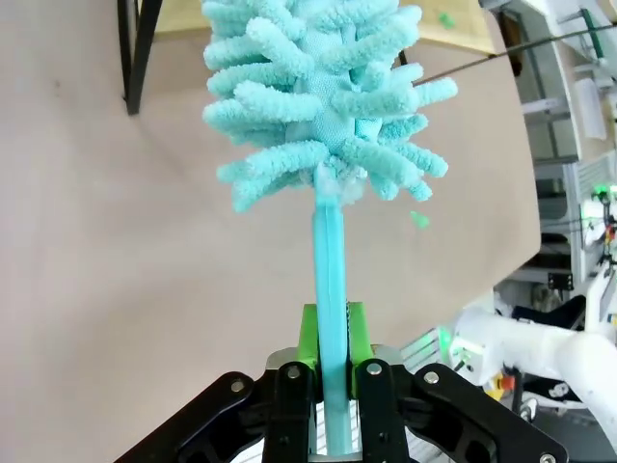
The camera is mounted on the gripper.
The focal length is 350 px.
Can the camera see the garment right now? no
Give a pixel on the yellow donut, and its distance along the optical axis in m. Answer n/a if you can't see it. n/a
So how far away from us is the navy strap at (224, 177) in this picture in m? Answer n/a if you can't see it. n/a
